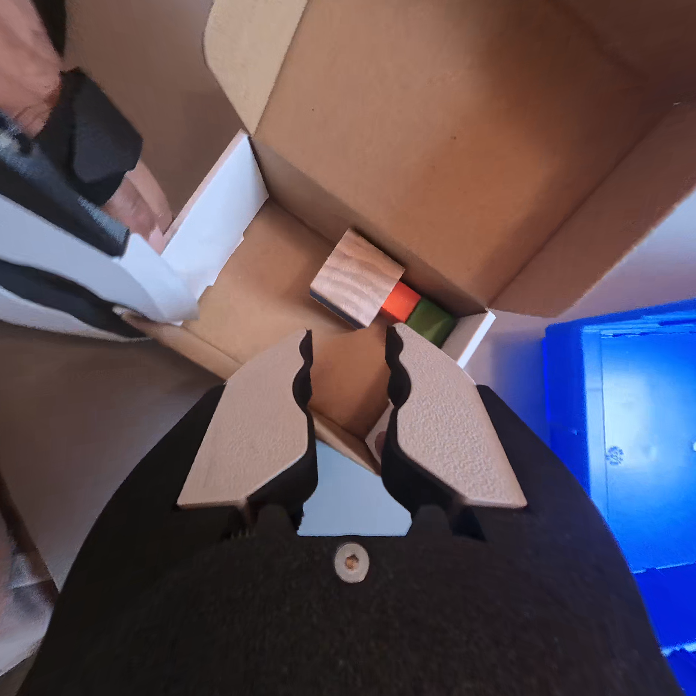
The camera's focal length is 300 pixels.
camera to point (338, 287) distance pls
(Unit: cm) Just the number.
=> 16.5
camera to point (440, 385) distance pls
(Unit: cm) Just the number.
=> 9.3
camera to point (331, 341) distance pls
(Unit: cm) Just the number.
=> 20.4
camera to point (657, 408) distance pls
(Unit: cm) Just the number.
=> 23.3
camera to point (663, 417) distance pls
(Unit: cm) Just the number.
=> 23.4
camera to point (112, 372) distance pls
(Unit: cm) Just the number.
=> 18.7
